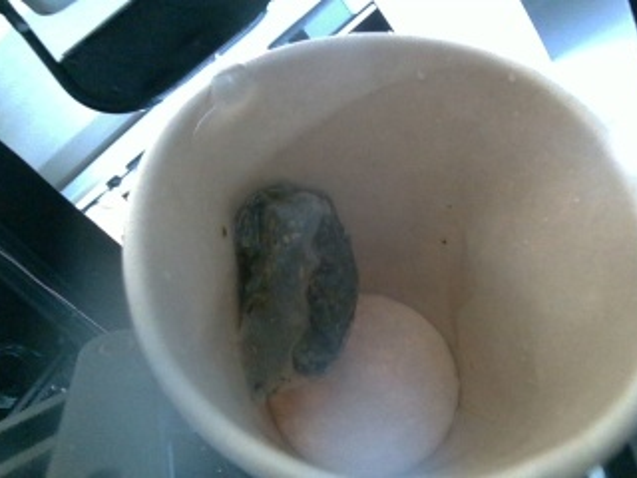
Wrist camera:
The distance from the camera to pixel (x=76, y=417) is 57 millimeters.
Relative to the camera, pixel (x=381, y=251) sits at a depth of 134 millimeters.
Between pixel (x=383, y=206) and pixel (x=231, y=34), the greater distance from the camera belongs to pixel (x=231, y=34).
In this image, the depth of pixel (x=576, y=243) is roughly 79 millimeters.
